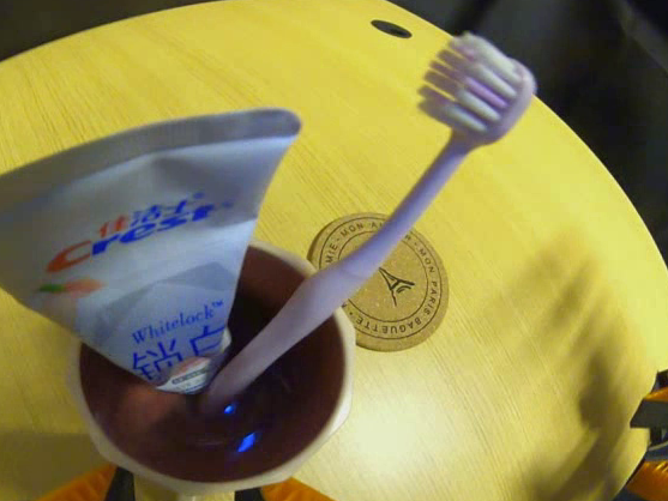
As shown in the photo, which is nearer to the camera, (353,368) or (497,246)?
(353,368)

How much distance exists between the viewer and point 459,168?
0.31 m

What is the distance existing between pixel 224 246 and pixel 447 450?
21.2cm

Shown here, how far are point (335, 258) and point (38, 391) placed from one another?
187 mm

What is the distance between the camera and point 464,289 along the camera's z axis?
25.4 cm

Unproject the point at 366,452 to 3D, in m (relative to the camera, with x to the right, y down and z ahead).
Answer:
(0.027, 0.121, 0.185)

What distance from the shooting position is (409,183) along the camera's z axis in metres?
0.28

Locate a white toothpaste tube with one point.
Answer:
(138, 241)

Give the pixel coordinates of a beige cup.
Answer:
(282, 409)

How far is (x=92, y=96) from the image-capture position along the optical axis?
237 millimetres

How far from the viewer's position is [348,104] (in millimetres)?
304

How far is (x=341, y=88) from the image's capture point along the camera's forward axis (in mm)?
315

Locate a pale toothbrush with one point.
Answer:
(378, 241)

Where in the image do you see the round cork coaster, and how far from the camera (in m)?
(411,303), 0.234 m

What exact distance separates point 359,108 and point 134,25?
0.797ft

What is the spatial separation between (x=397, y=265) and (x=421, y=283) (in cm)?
2.0

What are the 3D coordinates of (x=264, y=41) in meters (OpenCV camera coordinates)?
(-0.044, -0.234, 0.326)

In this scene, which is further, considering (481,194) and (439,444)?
(481,194)

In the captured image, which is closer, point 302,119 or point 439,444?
point 439,444

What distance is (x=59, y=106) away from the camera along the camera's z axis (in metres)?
0.22

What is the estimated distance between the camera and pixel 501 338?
249 millimetres
